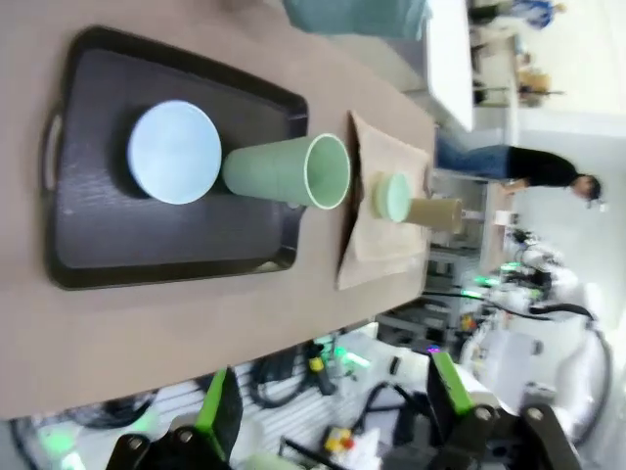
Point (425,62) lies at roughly 1084 mm from the camera.
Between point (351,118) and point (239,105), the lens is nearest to point (239,105).
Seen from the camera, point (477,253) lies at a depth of 2562 mm.
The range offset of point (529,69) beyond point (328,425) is 2599 mm.
